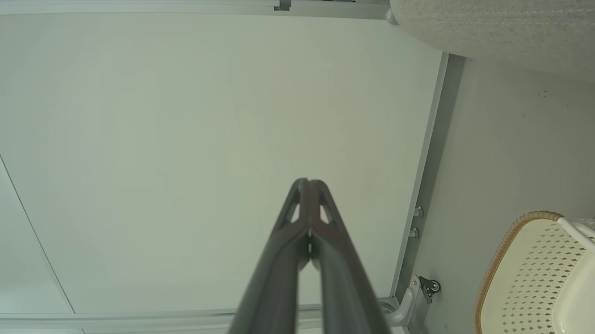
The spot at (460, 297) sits 0.756 meters from the camera.
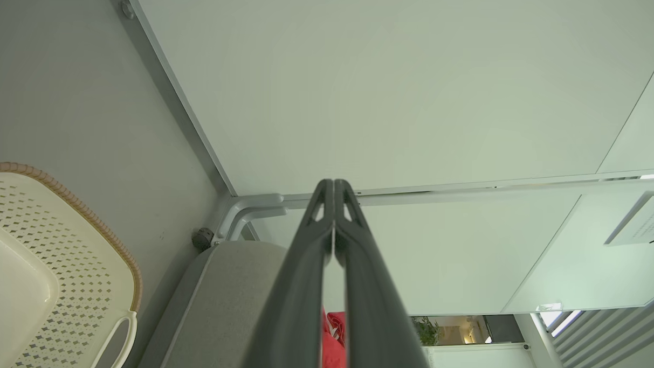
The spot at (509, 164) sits 0.761 meters from the camera.
